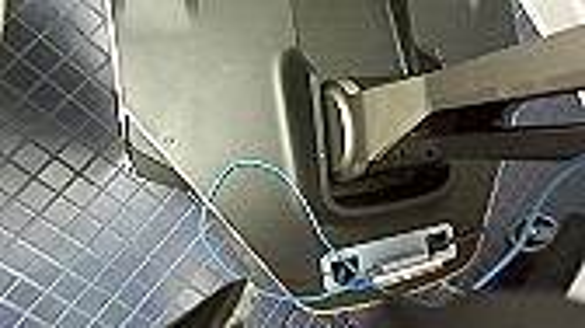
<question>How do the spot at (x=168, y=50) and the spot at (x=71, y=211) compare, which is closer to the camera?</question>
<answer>That's the spot at (x=168, y=50).</answer>
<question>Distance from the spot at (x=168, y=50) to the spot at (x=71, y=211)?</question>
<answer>Straight line: 0.43m.</answer>
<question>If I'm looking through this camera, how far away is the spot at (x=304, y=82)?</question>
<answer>I'd say 0.38m.</answer>
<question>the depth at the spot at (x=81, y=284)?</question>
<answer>Estimated at 0.63m.</answer>
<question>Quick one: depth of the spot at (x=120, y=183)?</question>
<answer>Its depth is about 0.64m.</answer>
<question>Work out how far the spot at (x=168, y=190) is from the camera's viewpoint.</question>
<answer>0.66m or so.</answer>
